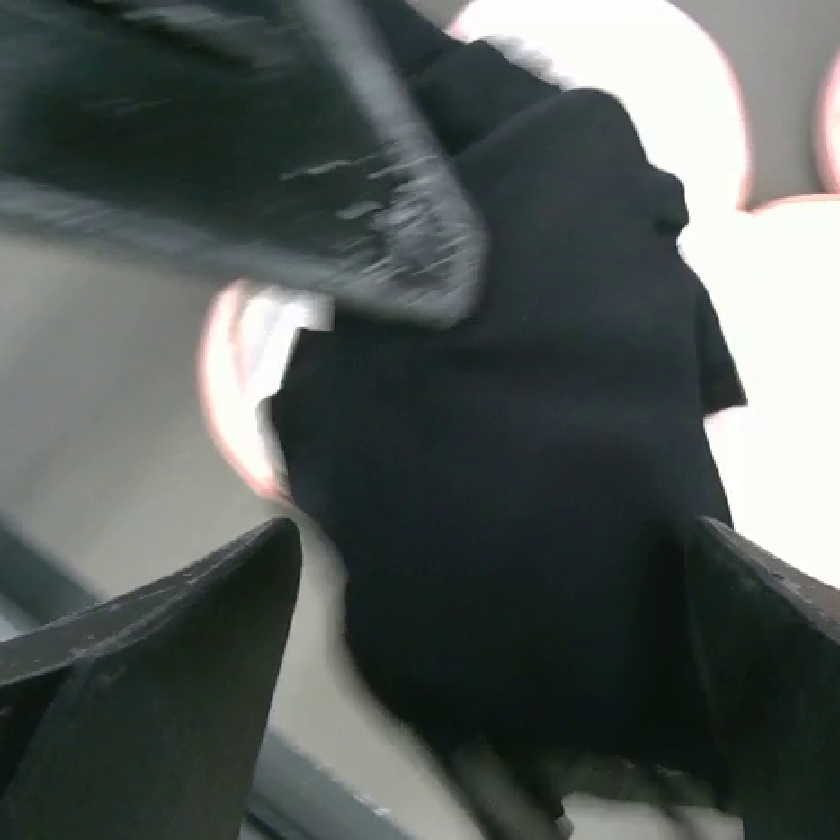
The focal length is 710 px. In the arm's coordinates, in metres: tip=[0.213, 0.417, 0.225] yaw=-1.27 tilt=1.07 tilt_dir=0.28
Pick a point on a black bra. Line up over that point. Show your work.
Black bra: pixel (527, 450)
Going straight down, the gripper lands at: (491, 533)
Error right in the picture ~ 0.006 m
Error up in the picture ~ 0.014 m
Picture right, in the arm's axes = (cos(yaw), sin(yaw)) = (cos(-1.27), sin(-1.27)) = (0.296, -0.955)
Picture up, in the arm's axes = (-sin(yaw), cos(yaw)) = (0.955, 0.296)
Move = error right * picture right + error up * picture up = 0.006 * (0.296, -0.955) + 0.014 * (0.955, 0.296) = (0.015, -0.002) m
Goal = tip + move = (0.213, 0.417) + (0.015, -0.002) = (0.228, 0.415) m
Length of the move = sqrt(0.015**2 + (-0.002)**2) = 0.015 m
Lined up before the move (within 0.02 m)? 0.015 < 0.02, so yes
